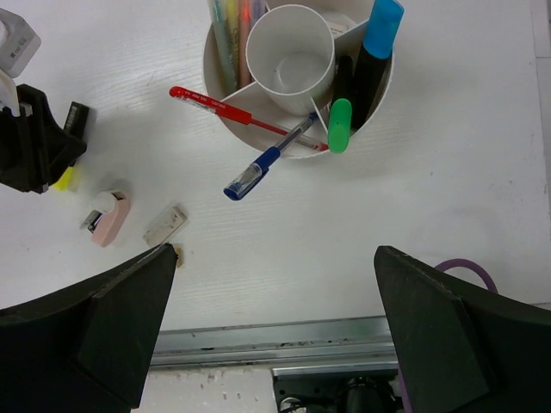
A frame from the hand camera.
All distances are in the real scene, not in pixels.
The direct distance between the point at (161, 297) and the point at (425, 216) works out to 11 inches.
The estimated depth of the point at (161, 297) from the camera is 5 inches.
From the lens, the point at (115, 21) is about 15 inches away.
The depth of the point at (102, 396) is 4 inches.
